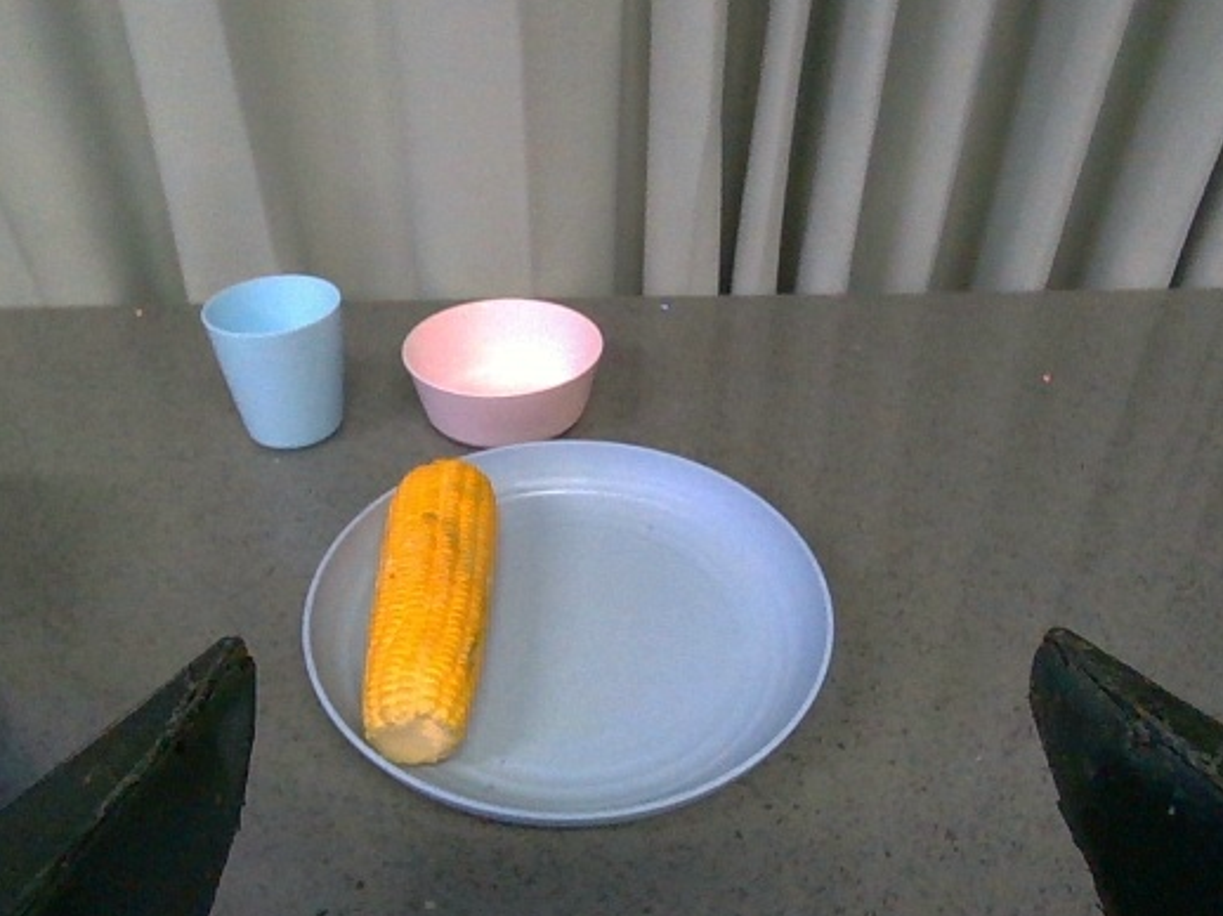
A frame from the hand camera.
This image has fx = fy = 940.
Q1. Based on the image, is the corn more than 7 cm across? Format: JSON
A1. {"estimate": false}

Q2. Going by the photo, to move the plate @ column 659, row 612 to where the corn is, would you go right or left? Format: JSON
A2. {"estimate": "left"}

